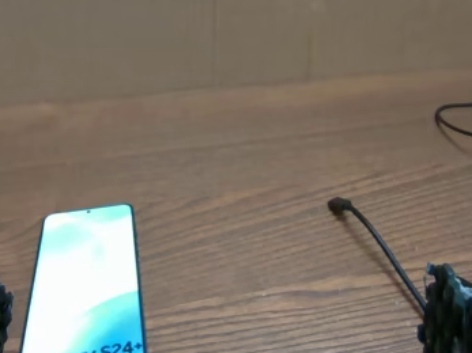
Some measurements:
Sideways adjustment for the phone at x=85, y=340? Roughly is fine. Left: 0.08 m.
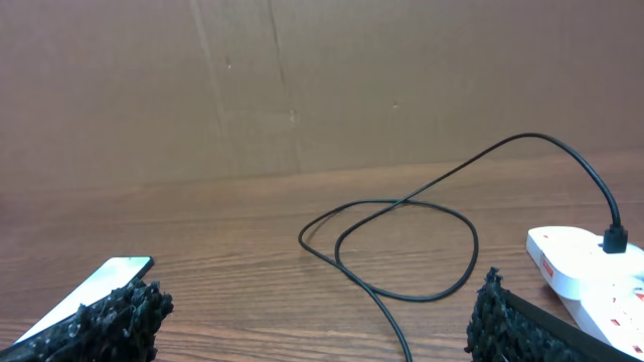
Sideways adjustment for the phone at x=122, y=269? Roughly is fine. Left: 0.27 m.
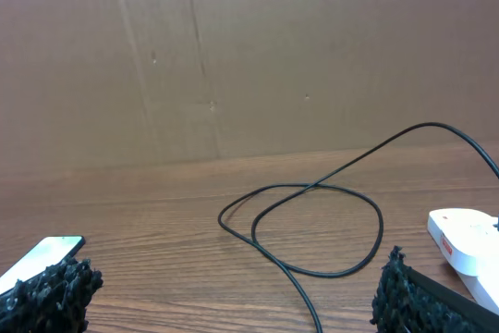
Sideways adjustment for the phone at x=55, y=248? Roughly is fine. Left: 0.27 m.
